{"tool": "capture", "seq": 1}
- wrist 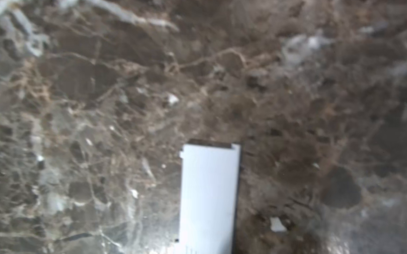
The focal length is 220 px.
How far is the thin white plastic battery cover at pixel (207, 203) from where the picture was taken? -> 9.8 cm
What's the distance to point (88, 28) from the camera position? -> 11.3 cm
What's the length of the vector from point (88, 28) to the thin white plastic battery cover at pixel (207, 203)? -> 8.7 cm
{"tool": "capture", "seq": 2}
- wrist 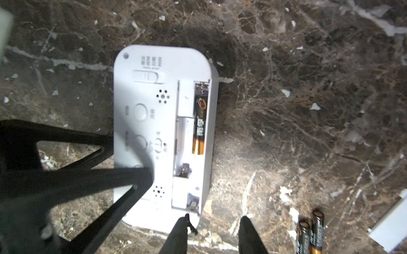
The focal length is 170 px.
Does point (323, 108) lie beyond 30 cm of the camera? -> no
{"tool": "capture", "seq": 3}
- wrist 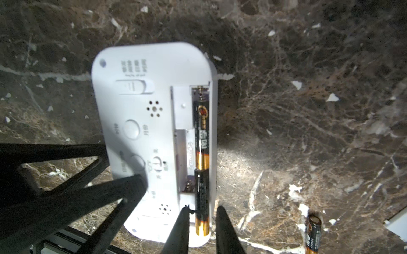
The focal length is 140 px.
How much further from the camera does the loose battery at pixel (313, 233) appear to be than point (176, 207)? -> 2.9 cm
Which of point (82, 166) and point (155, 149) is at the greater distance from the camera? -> point (82, 166)
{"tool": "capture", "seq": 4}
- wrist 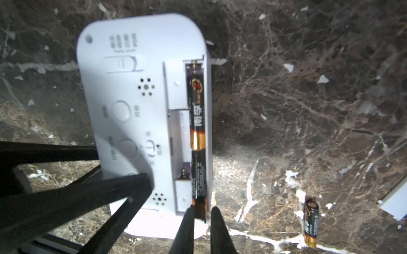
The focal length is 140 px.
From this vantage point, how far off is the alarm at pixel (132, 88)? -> 8.2 cm
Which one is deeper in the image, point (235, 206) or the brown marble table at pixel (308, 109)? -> point (235, 206)
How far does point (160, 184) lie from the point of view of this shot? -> 9.6 cm
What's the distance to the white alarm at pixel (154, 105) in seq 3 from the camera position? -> 8.5 cm
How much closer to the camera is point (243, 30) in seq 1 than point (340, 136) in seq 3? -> 2.2 cm
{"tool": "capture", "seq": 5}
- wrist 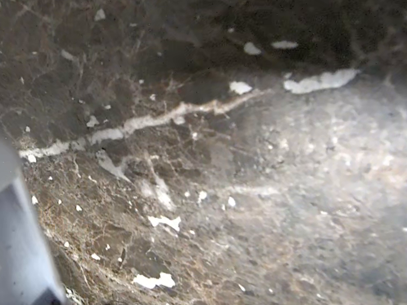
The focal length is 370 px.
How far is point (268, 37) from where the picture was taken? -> 12.0 cm
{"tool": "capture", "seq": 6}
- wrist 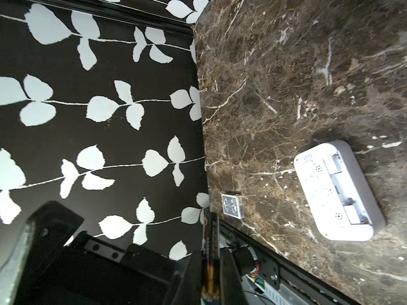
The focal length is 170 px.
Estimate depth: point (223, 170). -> 59.9 cm
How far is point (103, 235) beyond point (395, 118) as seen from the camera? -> 38.0 cm
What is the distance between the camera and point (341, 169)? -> 23.9 cm
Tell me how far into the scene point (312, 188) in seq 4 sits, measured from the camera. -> 13.5 cm
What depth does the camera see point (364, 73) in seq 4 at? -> 10.8 cm
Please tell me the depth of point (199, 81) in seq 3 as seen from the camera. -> 7.7 cm
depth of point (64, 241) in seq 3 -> 21.8 cm
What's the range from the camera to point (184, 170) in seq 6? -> 73.8 cm
